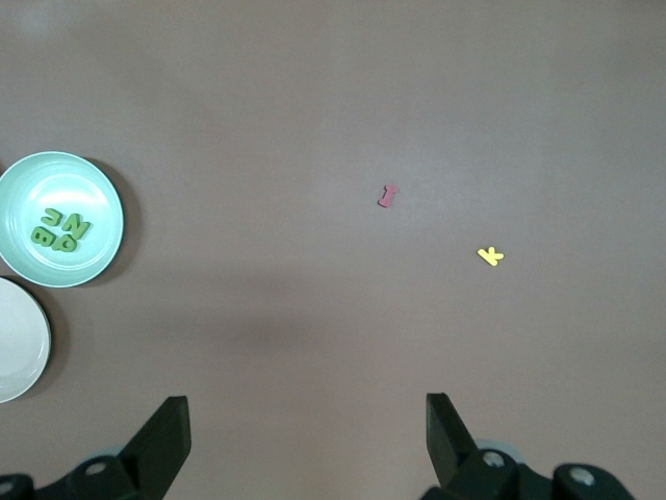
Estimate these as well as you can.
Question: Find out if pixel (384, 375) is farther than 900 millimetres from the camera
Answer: nope

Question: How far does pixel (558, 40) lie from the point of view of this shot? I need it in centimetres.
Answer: Somewhere near 57.9 centimetres.

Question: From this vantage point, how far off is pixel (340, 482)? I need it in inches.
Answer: It's about 24.9 inches away.

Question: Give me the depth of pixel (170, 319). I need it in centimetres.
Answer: I'd estimate 61.8 centimetres.

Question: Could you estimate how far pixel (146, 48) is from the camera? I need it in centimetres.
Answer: 59.0 centimetres.

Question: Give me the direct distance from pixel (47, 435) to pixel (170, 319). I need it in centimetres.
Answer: Estimated: 27.9 centimetres.

